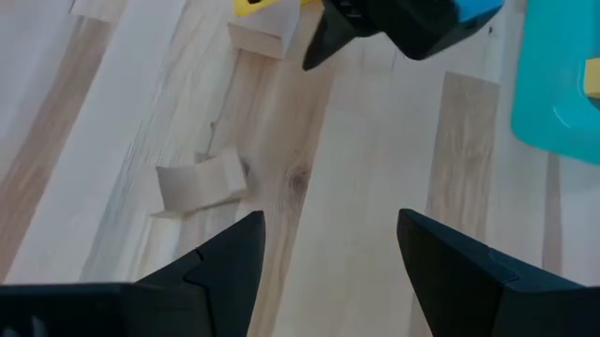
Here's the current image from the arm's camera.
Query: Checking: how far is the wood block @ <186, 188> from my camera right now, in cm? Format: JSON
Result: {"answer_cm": 20.8}
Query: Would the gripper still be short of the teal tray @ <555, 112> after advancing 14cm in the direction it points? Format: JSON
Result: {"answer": false}
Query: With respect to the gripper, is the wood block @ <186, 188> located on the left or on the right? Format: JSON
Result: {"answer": "left"}
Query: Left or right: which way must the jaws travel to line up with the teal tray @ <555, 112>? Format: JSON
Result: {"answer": "right"}
